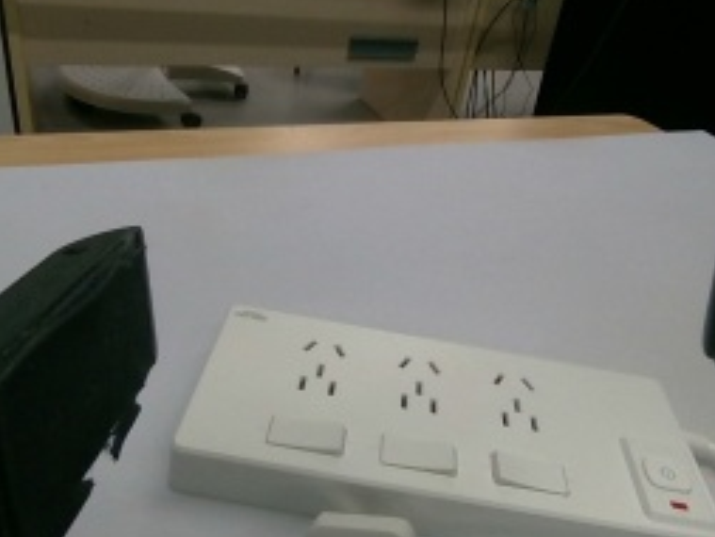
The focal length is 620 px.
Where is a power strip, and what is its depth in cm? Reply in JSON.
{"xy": [515, 450], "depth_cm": 24.8}
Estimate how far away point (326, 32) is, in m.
1.551
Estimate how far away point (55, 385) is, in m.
0.068
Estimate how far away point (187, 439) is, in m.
0.228
